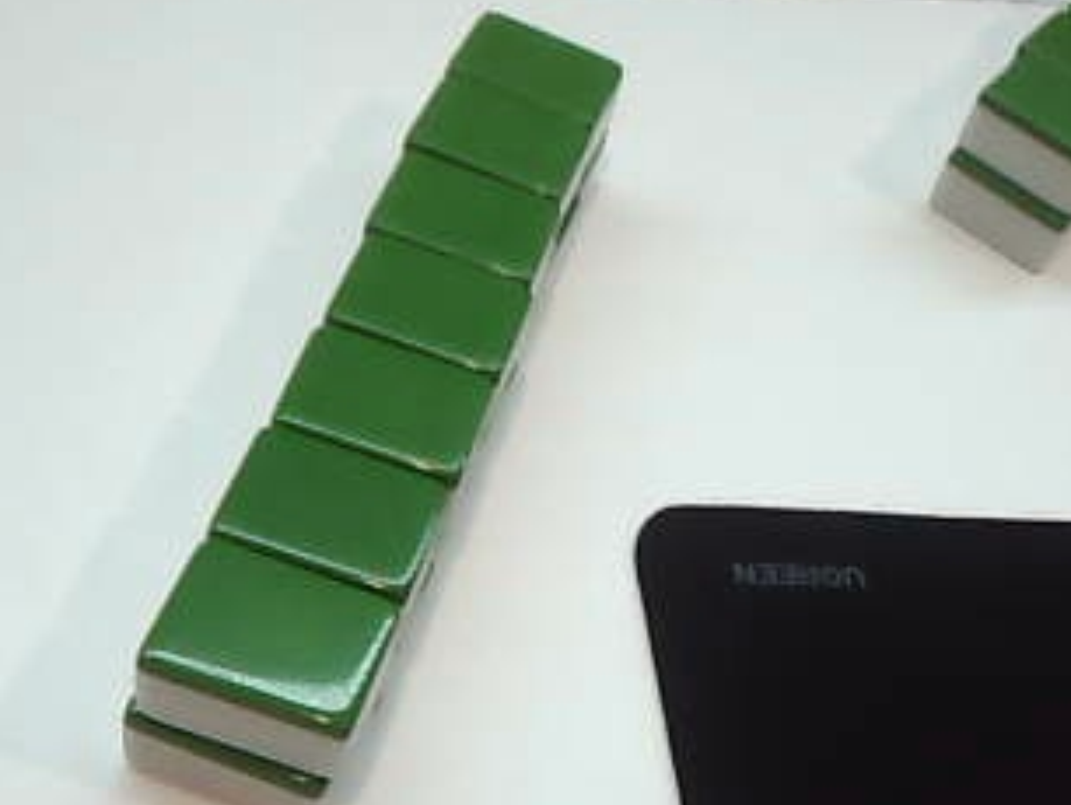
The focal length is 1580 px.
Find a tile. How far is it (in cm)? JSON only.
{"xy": [355, 516], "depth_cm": 33.3}
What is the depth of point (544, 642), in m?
0.38
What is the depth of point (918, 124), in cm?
54.6
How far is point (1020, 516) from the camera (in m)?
0.44
